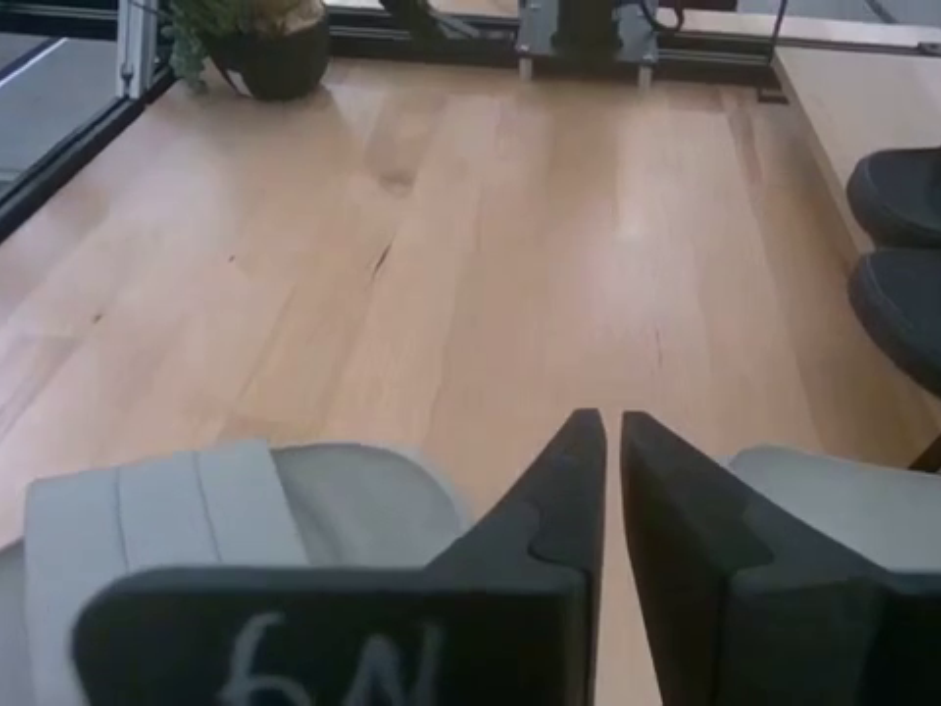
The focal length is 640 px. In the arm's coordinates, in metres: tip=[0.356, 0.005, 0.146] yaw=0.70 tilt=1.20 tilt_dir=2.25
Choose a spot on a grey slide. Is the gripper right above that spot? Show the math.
Grey slide: at (246, 503)
Spot straight below the gripper: below the image
Error right in the image ≈ -0.105 m
Error up in the image ≈ 0.053 m
Image right, in the arm's axes = (cos(yaw), sin(yaw)) = (cos(0.70), sin(0.70)) = (0.765, 0.644)
Image up, in the arm's axes = (-sin(yaw), cos(yaw)) = (-0.644, 0.765)
Move = error right × image right + error up × image up = -0.105 × (0.765, 0.644) + 0.053 × (-0.644, 0.765) = (-0.114, -0.027) m
Goal = tip + move = (0.356, 0.005) + (-0.114, -0.027) = (0.242, -0.022) m
Distance to move = √((-0.114)² + (-0.027)²) = 0.117 m
Lined up (within 0.02 m)? 0.117 ≥ 0.02, so no
